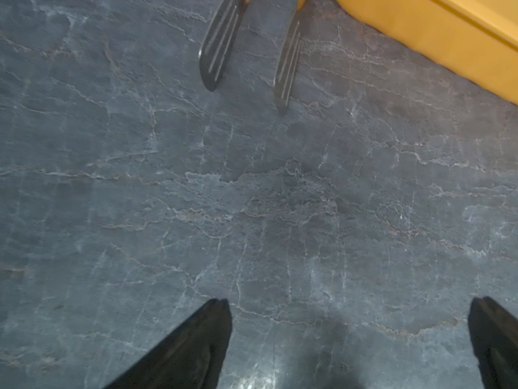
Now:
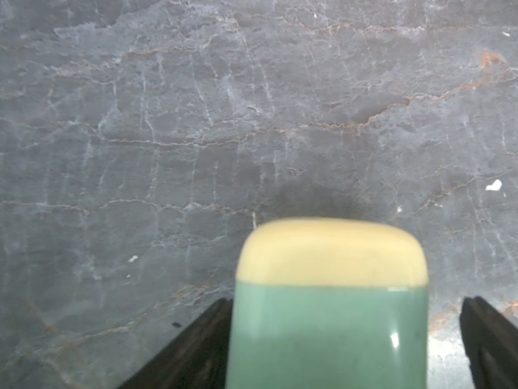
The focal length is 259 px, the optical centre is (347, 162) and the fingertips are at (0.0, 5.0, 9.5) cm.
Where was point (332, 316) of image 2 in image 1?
out of view
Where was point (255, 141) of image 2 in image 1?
[321, 328]
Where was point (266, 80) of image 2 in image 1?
[346, 269]
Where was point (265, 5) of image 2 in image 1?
[363, 196]
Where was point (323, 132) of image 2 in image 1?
[378, 334]
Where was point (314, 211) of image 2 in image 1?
out of view
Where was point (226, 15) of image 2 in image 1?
[329, 197]
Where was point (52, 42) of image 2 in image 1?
[180, 184]
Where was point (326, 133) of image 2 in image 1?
[381, 336]
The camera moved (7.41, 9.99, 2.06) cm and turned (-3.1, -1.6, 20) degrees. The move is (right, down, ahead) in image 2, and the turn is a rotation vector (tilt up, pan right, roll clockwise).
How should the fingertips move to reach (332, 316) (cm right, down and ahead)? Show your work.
In image 1: out of view, so can't triangulate
Depth by eye ≈ 6.3 cm
Right of the camera ≈ -0.4 cm
Down from the camera ≈ 3.5 cm
Offset = (right, down, depth) - fingertips = (-0.4, 3.5, 6.3) - (0.0, 5.0, 9.5) = (-0.4, -1.5, -3.2) cm
Would closing now pinch that exact spot? no
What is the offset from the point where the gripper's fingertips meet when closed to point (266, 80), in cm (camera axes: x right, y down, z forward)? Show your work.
In image 1: (346, 269)
Lens distortion: small
Corrected for the turn = (346, 269) rotated by (3.1, 1.6, -20) degrees = (387, 246)
Disparity in y = 246 - 80 = 166 px
Pixels from centre = 246 - 162 = 84 px
Depth = (focal length * move down - pixels from centre * move ahead) / disparity = (259 * 9.99 - 84 * 2.06) / 166 = (2587.41 - 173.04) / 166 = 2414.37 / 166 = 14.5 cm
Right of the camera ≈ -4.6 cm
Down from the camera ≈ -4.3 cm
Offset = (right, down, depth) - fingertips = (-4.6, -4.3, 14.5) - (0.0, 5.0, 9.5) = (-4.6, -9.3, 5.0) cm
Would closing now pinch that exact spot? no
